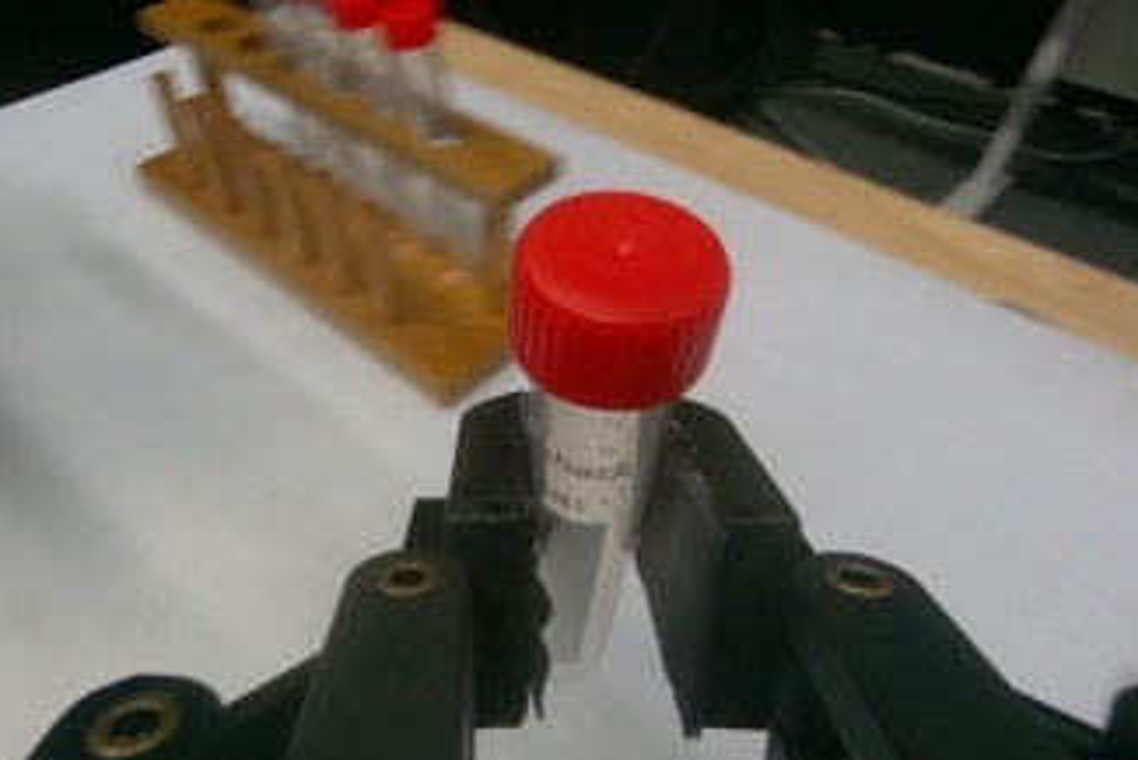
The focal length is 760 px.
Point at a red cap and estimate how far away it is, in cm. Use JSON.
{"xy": [621, 278], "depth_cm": 6.1}
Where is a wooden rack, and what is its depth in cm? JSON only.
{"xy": [414, 295], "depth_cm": 33.7}
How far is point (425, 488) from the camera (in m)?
0.285
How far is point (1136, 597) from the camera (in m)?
0.258
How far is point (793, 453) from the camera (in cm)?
29.9
